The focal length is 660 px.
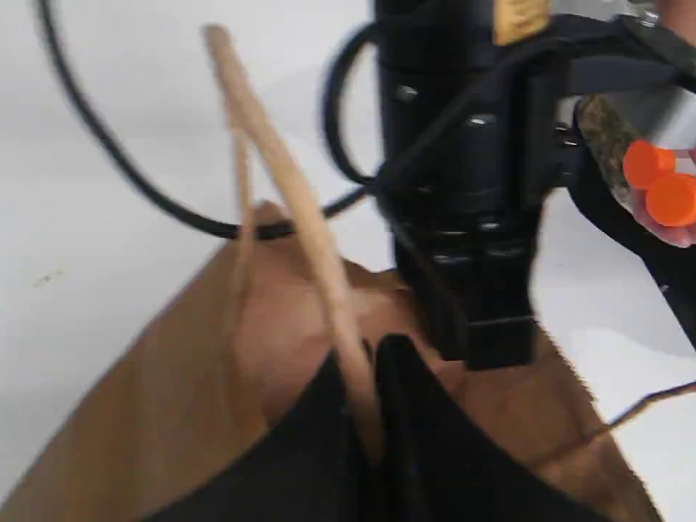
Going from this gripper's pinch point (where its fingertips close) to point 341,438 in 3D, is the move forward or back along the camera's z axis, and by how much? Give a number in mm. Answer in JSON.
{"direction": "back", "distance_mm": 41}

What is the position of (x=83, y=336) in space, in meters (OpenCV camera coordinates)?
(-0.198, 0.056, 0.509)

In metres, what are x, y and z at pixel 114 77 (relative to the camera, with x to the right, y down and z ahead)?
(-0.243, -0.192, 0.690)

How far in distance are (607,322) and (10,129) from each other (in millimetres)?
589

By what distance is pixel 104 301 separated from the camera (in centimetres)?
53.0

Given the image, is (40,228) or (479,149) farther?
(40,228)

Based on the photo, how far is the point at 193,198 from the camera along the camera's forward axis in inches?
23.97

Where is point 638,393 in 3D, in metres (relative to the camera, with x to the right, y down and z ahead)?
(0.254, 0.116, 0.578)

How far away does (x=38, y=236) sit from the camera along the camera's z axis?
1.828 ft

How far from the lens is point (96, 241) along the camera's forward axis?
22.19 inches

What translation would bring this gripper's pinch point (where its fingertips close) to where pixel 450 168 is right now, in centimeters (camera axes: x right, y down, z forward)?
(3.6, -5.9, 13.5)

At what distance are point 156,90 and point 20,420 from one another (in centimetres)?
36.3

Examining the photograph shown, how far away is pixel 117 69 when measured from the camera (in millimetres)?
696

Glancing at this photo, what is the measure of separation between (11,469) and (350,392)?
0.428 metres

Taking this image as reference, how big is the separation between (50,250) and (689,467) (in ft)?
1.807

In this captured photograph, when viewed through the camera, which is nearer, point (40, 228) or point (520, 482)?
point (520, 482)

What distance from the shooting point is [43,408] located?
18.60 inches

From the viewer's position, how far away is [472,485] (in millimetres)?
69

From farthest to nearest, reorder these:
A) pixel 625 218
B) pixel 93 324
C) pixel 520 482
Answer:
pixel 625 218
pixel 93 324
pixel 520 482

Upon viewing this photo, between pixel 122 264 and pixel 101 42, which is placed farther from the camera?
pixel 101 42

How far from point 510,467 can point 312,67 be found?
2.189 ft

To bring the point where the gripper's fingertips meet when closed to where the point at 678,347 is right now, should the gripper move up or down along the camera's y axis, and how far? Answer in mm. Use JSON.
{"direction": "down", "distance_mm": 59}

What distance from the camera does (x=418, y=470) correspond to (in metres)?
0.073

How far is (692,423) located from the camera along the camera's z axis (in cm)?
56.8

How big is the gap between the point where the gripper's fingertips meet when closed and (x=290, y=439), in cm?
4.4

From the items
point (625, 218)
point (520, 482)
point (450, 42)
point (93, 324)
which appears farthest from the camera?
point (625, 218)

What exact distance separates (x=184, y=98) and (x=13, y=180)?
0.614 ft
